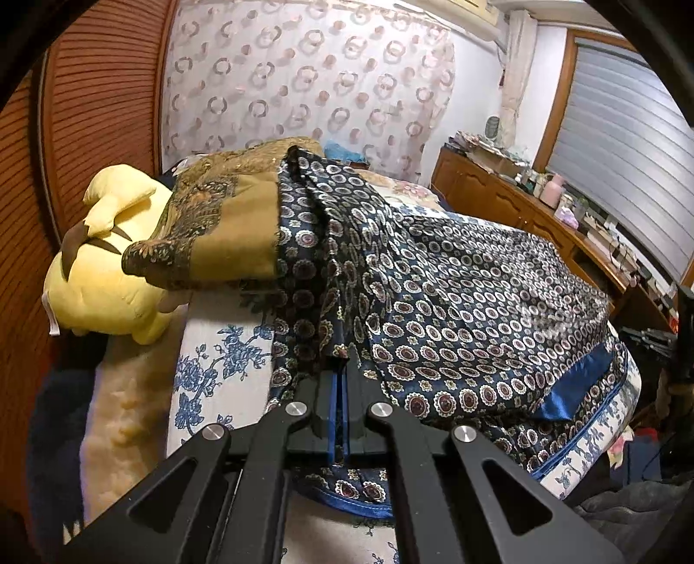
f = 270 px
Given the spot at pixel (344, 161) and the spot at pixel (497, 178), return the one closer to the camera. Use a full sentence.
Depth-wise, of the spot at pixel (344, 161) and the spot at pixel (497, 178), the nearer is the spot at pixel (497, 178).
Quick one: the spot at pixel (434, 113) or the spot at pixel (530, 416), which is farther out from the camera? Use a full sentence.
Of the spot at pixel (530, 416) and the spot at pixel (434, 113), the camera is farther from the spot at pixel (434, 113).
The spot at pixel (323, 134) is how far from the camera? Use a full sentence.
The image puts the spot at pixel (323, 134) at a depth of 1.84 m.
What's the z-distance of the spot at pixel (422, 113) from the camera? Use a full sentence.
The z-distance from the camera to the spot at pixel (422, 113) is 1.79 m.
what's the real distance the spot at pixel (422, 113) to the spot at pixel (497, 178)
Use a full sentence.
Measured point to point, the spot at pixel (422, 113) and the spot at pixel (497, 178) are 0.86 m apart.
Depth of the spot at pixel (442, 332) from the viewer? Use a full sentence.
The range from the camera to the spot at pixel (442, 332) is 0.21 m.
